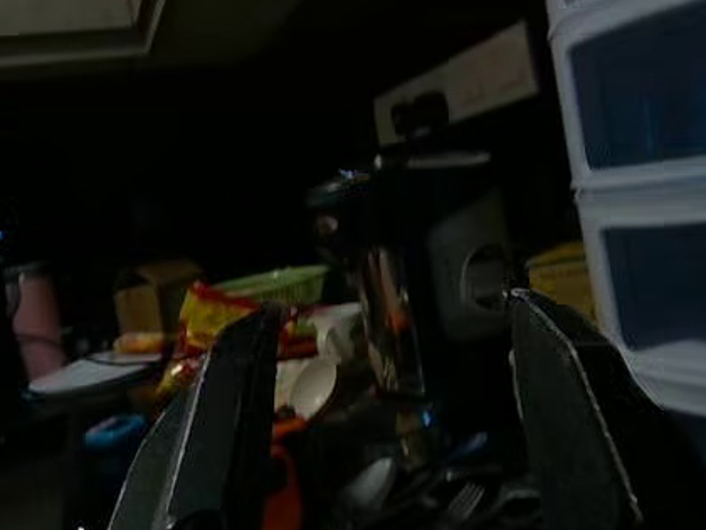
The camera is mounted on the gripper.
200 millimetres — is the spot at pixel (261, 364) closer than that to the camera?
yes

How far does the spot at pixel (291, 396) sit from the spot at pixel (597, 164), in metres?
0.489 metres

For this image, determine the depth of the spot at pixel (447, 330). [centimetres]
64.8 centimetres

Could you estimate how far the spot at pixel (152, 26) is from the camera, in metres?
1.066 metres

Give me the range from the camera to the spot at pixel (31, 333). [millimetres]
1205 millimetres

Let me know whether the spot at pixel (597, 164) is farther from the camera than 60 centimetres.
no

